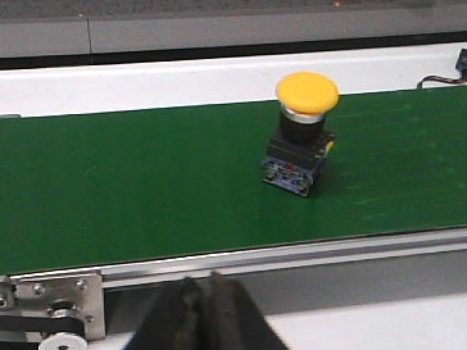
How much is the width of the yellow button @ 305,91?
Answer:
about 1.5 inches
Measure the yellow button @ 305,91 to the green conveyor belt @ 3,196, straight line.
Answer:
about 8.0 inches
